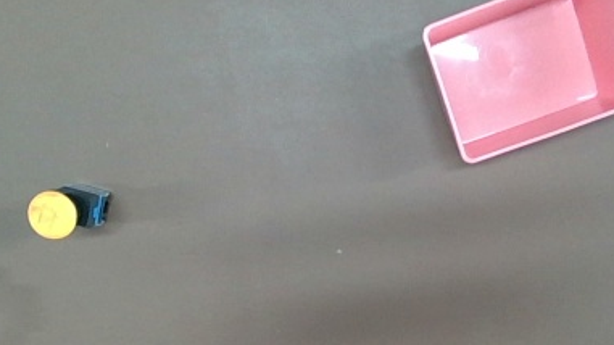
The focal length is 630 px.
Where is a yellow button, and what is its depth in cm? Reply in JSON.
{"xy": [53, 213], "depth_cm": 49.5}
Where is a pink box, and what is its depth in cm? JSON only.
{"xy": [537, 63], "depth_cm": 52.9}
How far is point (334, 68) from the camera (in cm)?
54.0
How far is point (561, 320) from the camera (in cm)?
57.4
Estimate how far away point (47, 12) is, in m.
0.540
